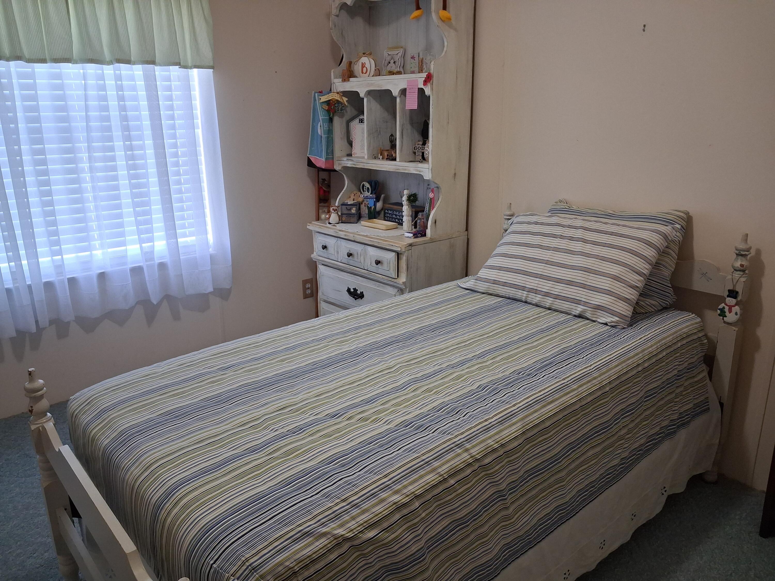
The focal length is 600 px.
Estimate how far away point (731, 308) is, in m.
2.06
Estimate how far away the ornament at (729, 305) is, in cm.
207.2
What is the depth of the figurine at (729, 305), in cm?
207.2
